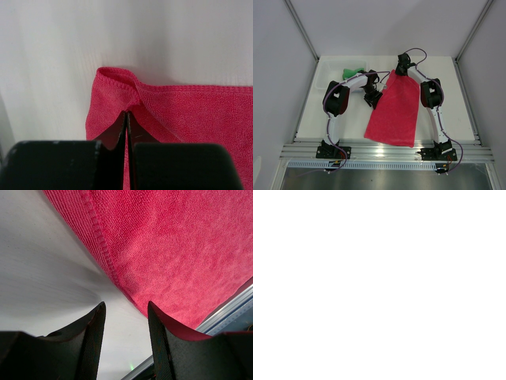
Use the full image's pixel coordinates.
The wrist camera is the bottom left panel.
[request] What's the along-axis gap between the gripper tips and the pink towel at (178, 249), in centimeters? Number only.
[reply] 3.8
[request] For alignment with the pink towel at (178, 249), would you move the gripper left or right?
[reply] right
